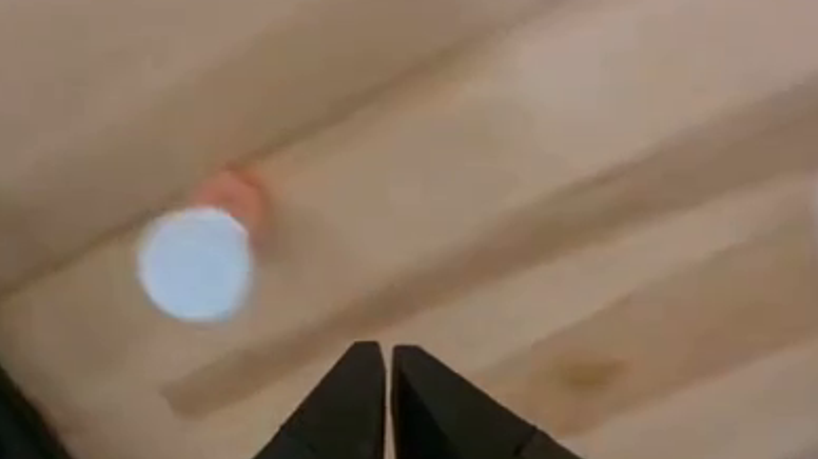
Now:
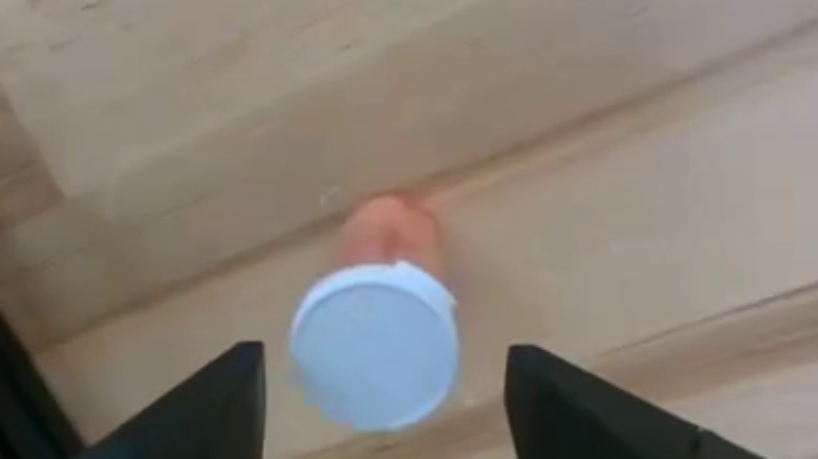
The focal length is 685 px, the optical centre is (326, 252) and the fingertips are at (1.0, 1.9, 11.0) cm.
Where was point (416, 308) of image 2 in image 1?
[218, 232]
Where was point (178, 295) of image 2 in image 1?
[75, 262]
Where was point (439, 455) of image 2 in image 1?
[290, 363]
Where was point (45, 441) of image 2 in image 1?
out of view
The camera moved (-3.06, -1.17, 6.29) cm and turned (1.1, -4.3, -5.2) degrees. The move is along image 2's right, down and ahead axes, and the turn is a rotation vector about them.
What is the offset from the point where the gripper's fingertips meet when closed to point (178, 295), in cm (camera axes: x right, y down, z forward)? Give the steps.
Match in image 1: (75, 262)
Lens distortion: small
Without the rotation = (75, 262) rotated by (-1.1, 4.3, 5.2) degrees = (131, 255)
Parallax in x = 131 − 178 = -47 px
Pixels from centre = 131 − 326 = -195 px
Depth = (focal length × move right − pixels from centre × move ahead) / parallax = (685 × (-3.06) − (-195) × 6.29) / (-47) = (-2096.1 − (-1226.55)) / (-47) = -869.55 / (-47) = 18.5 cm
Right of the camera = (x − centre x) × depth / focal length = (178 − 326) × 18.5 / 685 = -4.0 cm
Down from the camera = (y − centre y) × depth / focal length = (295 − 252) × 18.5 / 685 = 1.2 cm
Offset = (right, down, depth) − fingertips = (-4.0, 1.2, 18.5) − (1.0, 1.9, 11.0) = (-5.0, -0.7, 7.5) cm
Would the fingertips close on that exact spot? no
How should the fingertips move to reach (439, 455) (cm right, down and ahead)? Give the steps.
Match in image 1: (290, 363)
Lens distortion: small
Without the rotation = (290, 363) rotated by (-1.1, 4.3, 5.2) degrees = (331, 375)
Parallax in x = 331 − 439 = -108 px
Pixels from centre = 331 − 326 = 5 px
Depth = (focal length × move right − pixels from centre × move ahead) / parallax = (685 × (-3.06) − 5 × 6.29) / (-108) = (-2096.1 − 31.45) / (-108) = -2127.55 / (-108) = 19.7 cm
Right of the camera = (x − centre x) × depth / focal length = (439 − 326) × 19.7 / 685 = 3.2 cm
Down from the camera = (y − centre y) × depth / focal length = (455 − 252) × 19.7 / 685 = 5.8 cm
Offset = (right, down, depth) − fingertips = (3.2, 5.8, 19.7) − (1.0, 1.9, 11.0) = (2.2, 3.9, 8.7) cm
Would the fingertips close on that exact spot? no
